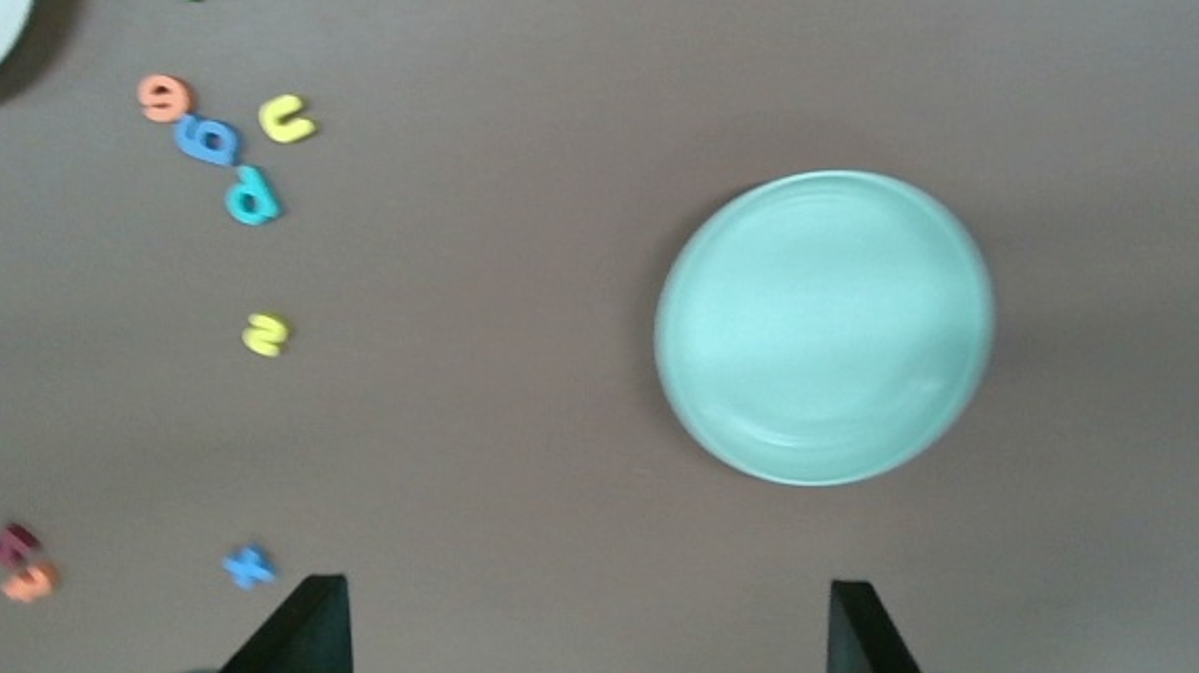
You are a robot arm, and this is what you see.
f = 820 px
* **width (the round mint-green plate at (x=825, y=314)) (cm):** 20.3
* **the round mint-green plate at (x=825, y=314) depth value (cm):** 50.6
